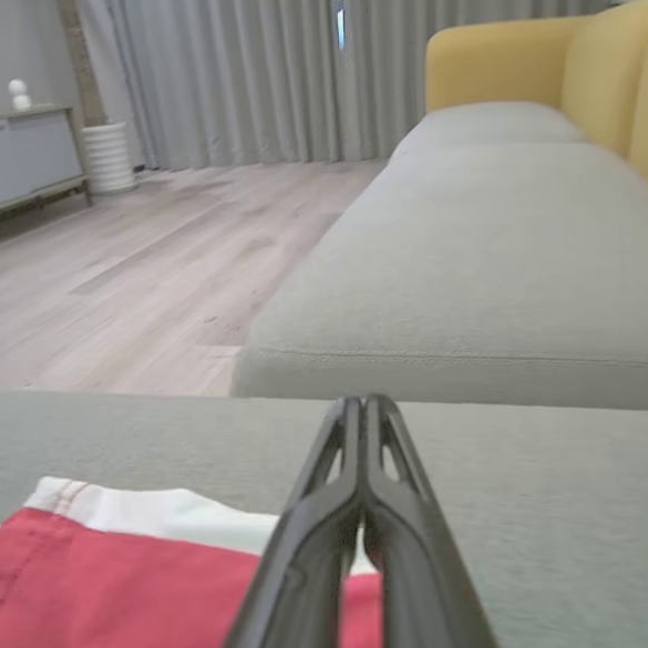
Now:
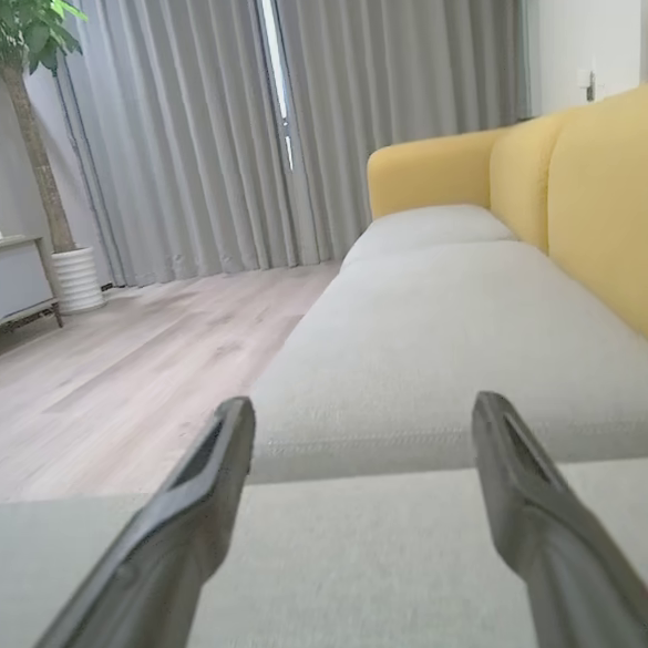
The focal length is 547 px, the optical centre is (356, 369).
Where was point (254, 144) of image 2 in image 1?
[302, 17]
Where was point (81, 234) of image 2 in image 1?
[113, 107]
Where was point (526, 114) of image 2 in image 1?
[616, 0]
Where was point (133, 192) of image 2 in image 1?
[170, 65]
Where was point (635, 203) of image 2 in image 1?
out of view
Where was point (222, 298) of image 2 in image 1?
[257, 189]
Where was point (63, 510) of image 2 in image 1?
[53, 407]
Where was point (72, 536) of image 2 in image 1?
[57, 442]
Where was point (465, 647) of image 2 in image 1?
out of view
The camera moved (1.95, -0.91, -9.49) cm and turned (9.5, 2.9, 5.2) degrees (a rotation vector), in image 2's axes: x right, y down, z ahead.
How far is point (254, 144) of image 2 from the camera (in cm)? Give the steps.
Same point in image 1: (302, 17)
Lens distortion: small
Without the rotation = (302, 17) rotated by (-9.5, -2.9, -5.2) degrees = (254, 139)
Disparity in y = 139 − 144 = -5 px, too small to triangulate
Estimated depth ≈ 352.2 cm
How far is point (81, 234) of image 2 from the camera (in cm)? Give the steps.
Same point in image 1: (113, 107)
Lens distortion: small
Without the rotation = (113, 107) rotated by (-9.5, -2.9, -5.2) degrees = (77, 229)
Disparity in y = 229 − 234 = -5 px, too small to triangulate
Estimated depth ≈ 363.7 cm
